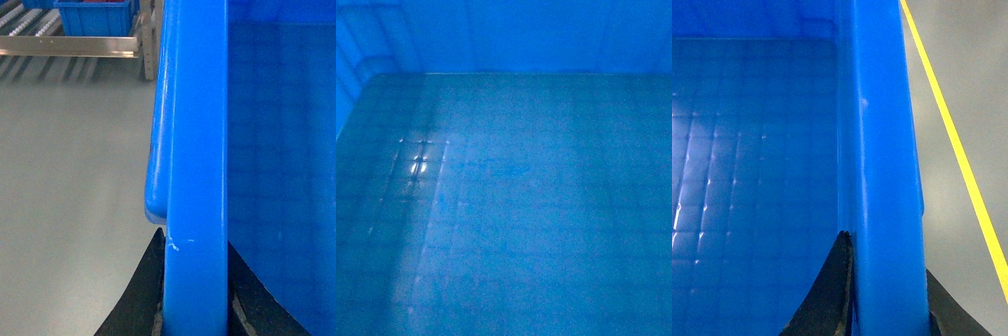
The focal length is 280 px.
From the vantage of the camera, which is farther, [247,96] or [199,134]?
[247,96]

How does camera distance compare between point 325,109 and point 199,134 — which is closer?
point 199,134

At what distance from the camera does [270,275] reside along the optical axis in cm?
21.5

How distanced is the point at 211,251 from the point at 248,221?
0.172m

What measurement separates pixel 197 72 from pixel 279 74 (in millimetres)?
216

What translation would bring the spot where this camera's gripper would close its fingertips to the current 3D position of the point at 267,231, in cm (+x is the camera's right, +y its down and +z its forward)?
(7.2, 2.6, 12.5)

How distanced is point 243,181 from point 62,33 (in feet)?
5.400

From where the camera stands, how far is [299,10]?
264mm

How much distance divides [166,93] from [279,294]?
19.5 centimetres

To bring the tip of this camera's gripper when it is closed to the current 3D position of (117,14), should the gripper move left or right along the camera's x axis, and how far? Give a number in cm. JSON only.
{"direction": "left", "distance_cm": 23.7}

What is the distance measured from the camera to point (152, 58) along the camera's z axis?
1.520 meters

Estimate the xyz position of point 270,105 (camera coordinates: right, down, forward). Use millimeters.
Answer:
(91, -55, 254)

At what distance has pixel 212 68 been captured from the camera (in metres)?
0.079

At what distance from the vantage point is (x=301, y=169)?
237mm

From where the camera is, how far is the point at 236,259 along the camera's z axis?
3.09 inches

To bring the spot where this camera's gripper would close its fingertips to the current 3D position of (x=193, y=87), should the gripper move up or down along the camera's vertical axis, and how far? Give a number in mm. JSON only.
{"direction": "up", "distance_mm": 47}

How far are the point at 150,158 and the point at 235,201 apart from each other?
0.164 meters

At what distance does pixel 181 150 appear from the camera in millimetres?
73

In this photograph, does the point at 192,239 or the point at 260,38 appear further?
the point at 260,38

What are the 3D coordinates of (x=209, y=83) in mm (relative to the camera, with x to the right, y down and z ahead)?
(11, -23, 78)

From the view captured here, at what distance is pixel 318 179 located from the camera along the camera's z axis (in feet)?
0.771

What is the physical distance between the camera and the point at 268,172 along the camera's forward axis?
238 millimetres

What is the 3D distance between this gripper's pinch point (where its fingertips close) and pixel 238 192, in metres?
0.146

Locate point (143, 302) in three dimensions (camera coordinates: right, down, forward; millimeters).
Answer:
(-6, 33, 67)
